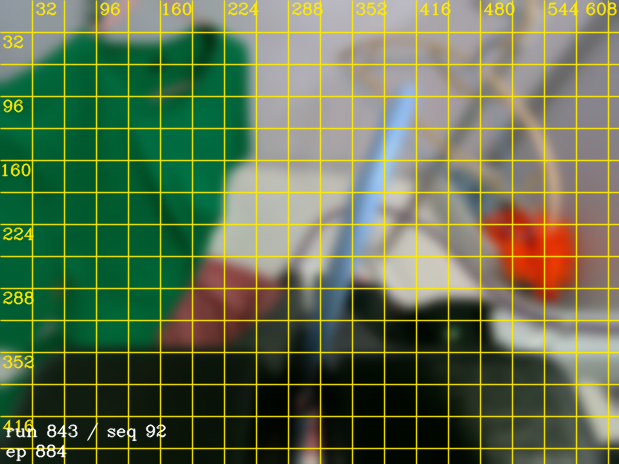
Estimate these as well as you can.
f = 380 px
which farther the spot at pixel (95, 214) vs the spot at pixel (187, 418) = The spot at pixel (95, 214).
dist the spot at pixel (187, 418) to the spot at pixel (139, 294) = 51.4 cm.
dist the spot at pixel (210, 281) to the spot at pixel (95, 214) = 25.0 cm.
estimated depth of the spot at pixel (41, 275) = 35.9 cm.
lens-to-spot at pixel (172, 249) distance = 51.9 cm.
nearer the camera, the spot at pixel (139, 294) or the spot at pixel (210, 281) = The spot at pixel (139, 294).
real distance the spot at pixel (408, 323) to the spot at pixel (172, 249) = 32.8 cm.
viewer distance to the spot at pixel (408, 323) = 37.8 cm.
